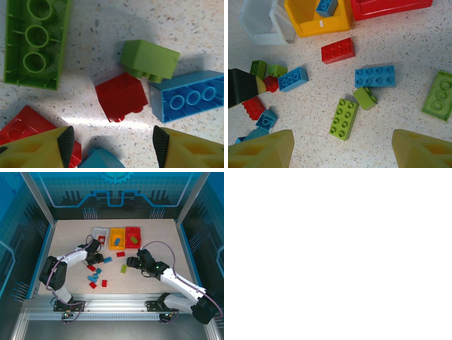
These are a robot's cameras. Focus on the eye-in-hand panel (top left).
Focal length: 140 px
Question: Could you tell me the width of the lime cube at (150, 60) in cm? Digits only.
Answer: 2.3

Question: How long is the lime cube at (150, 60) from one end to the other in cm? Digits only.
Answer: 4.2

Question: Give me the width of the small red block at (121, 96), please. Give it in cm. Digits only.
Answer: 3.1

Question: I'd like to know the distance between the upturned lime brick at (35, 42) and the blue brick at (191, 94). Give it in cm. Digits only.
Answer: 12.9

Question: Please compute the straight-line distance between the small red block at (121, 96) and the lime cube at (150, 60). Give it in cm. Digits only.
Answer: 3.1

